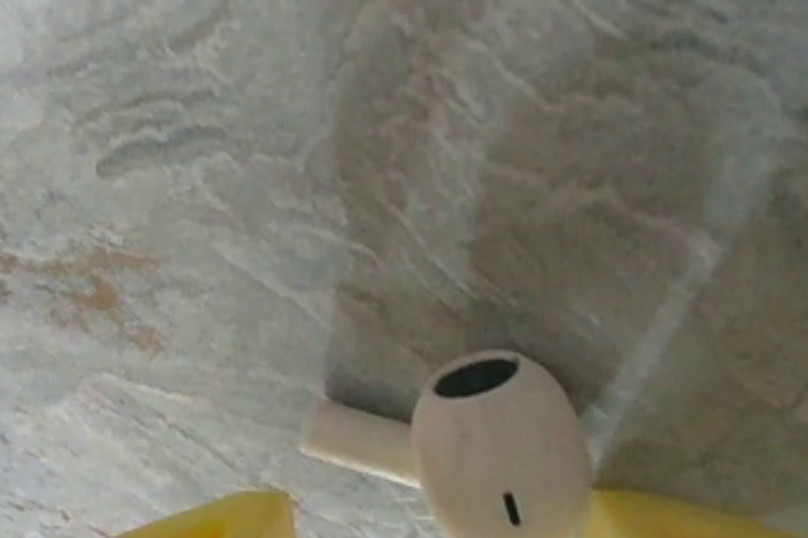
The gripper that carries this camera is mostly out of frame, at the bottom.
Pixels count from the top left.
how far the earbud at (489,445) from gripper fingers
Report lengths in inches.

0.7 in

